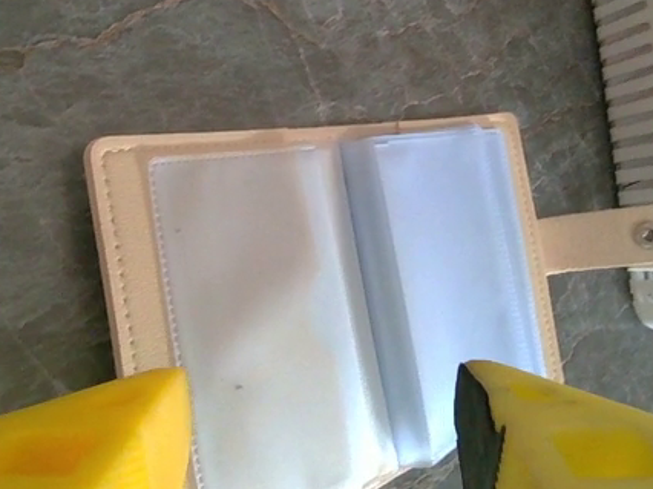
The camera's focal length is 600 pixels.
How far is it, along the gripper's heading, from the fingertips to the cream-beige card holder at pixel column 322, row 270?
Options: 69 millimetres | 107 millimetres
69 millimetres
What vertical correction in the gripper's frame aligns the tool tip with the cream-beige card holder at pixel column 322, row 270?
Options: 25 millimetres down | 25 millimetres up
25 millimetres down
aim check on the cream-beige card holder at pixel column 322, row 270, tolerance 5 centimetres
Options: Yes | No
Yes
